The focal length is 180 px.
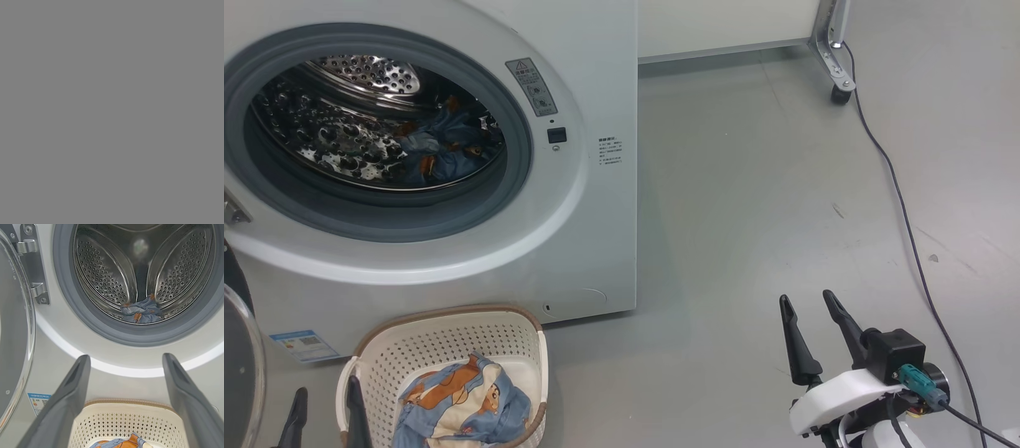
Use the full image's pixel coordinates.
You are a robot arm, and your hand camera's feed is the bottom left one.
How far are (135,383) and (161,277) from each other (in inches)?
15.11

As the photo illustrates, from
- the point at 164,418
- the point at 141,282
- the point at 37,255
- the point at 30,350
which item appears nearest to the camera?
the point at 30,350

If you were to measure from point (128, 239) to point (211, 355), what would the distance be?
0.43 metres

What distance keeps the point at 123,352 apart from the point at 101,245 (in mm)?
391

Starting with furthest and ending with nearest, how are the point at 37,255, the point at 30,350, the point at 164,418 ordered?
the point at 164,418 > the point at 37,255 > the point at 30,350

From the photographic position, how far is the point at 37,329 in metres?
0.38

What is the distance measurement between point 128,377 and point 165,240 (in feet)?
1.44

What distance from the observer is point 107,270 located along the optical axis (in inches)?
25.64

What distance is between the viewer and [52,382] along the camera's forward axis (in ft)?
1.48

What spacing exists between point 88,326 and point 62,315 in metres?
0.06

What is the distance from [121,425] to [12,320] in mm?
415

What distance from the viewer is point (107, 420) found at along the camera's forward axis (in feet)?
1.64

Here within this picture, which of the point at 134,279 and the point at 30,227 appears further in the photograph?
the point at 134,279

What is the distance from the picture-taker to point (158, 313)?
0.52 meters

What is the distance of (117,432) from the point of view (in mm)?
514

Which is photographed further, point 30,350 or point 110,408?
point 110,408

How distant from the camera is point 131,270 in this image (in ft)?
2.07

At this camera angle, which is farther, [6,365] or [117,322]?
[117,322]

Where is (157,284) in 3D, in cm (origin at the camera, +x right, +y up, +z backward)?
(15.9, 17.8, -63.5)

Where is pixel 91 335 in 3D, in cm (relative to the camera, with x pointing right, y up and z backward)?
(-4.2, 0.0, -39.7)

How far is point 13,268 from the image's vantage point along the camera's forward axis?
18.7cm

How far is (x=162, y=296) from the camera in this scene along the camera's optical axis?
64.6cm

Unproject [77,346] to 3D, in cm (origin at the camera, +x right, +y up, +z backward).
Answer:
(-7.4, -2.4, -41.0)
